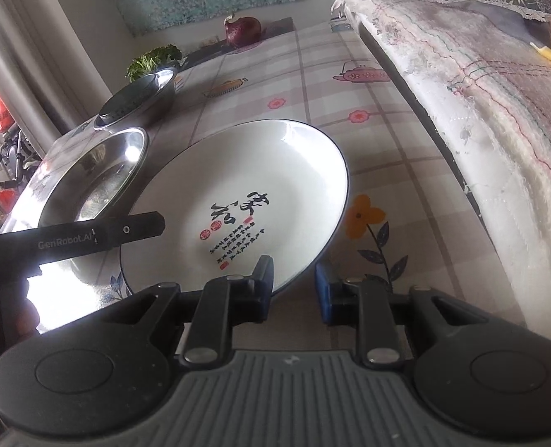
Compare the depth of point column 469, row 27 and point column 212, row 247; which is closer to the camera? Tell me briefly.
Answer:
Point column 212, row 247 is nearer.
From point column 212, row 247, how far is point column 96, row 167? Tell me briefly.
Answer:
It comes to 0.305 m.
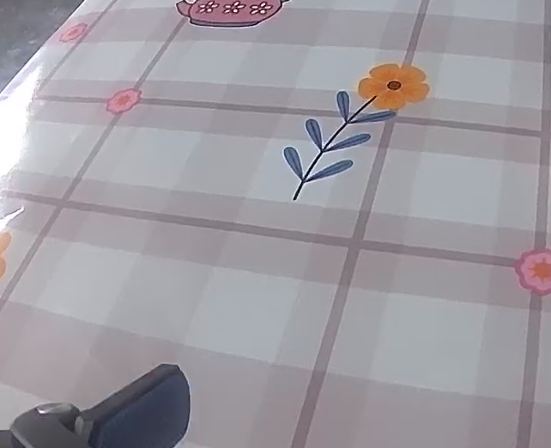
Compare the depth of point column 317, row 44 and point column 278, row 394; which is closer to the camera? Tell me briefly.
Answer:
Point column 278, row 394 is nearer.
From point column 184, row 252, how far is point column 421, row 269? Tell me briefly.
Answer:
It comes to 0.101 m.
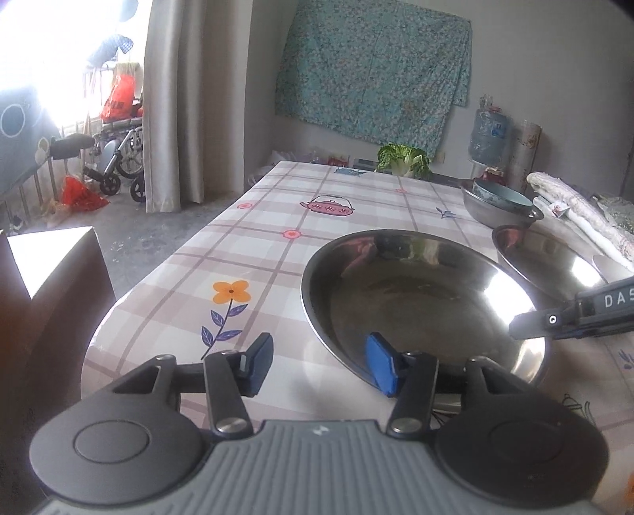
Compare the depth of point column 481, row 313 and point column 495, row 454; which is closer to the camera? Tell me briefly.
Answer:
Point column 495, row 454 is nearer.
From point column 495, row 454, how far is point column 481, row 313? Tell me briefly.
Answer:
It comes to 0.188 m.
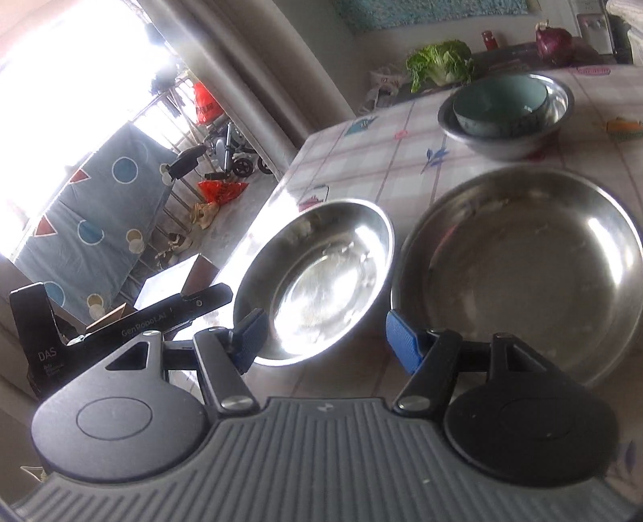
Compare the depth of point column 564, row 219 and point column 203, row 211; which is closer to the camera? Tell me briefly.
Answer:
Point column 564, row 219 is nearer.
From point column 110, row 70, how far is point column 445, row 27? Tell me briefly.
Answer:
It comes to 2.578 m.
